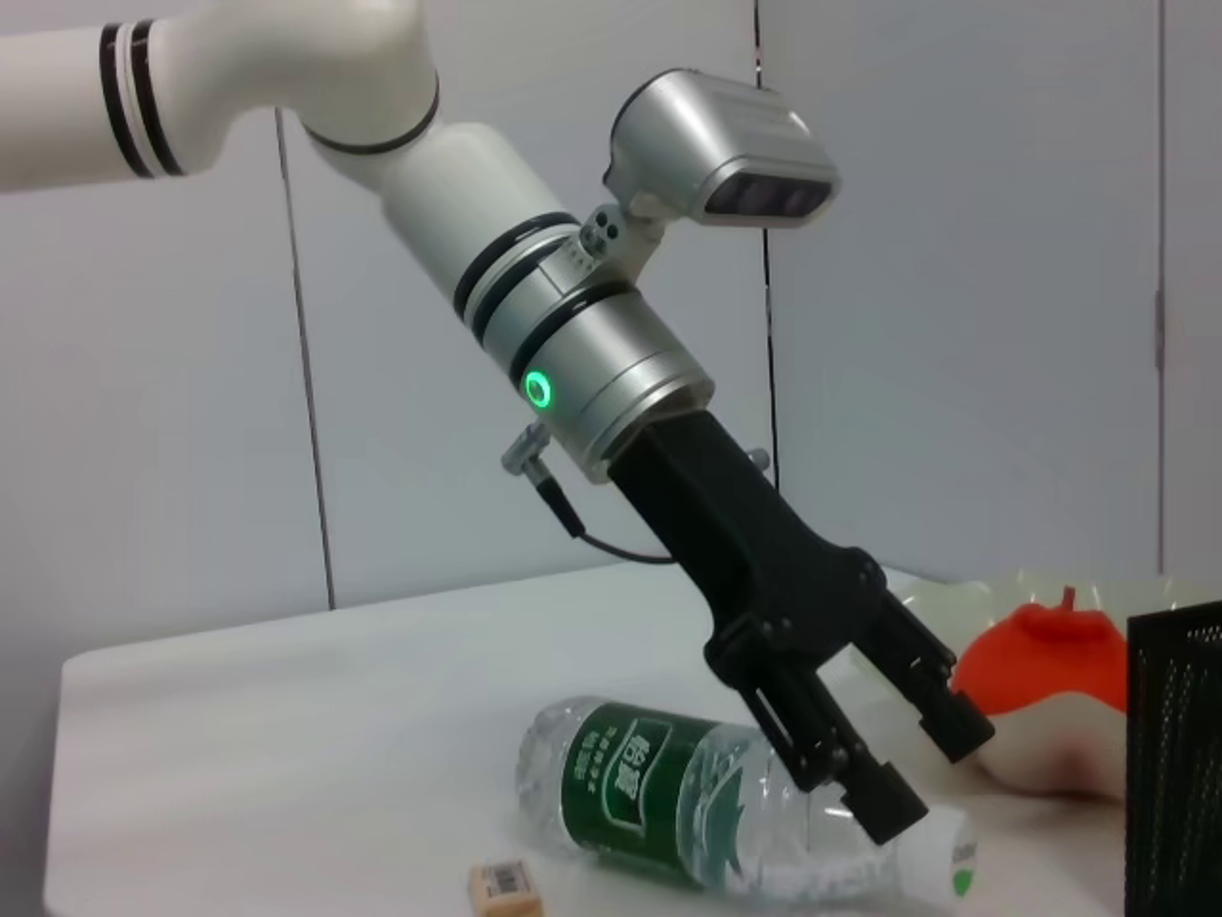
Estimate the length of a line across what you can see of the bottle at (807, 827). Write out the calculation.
Real span ≈ 17.7 cm
Edges: (521, 756), (974, 870)
Span in the image = √((974 − 521)² + (870 − 756)²) = 467 px
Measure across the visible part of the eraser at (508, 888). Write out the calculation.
Real span ≈ 2.5 cm
Edges: (470, 888), (535, 888)
Span in the image = 535 − 470 = 65 px
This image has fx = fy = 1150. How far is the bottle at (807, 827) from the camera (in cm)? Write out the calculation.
Distance = focal length × real span / span in the image = 1150 × 17.7 / 467 = 43.6 cm
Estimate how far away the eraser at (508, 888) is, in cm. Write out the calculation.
Distance = focal length × real span / span in the image = 1150 × 2.5 / 65 = 44.2 cm
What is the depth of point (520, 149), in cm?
92.4
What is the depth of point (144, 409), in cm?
84.3
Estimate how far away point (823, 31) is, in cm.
90.5
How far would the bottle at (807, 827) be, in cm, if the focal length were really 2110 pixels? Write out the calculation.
Distance = focal length × real span / span in the image = 2110 × 17.7 / 467 = 80.0 cm
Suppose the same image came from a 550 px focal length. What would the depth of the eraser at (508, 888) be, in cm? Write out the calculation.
Distance = focal length × real span / span in the image = 550 × 2.5 / 65 = 21.2 cm
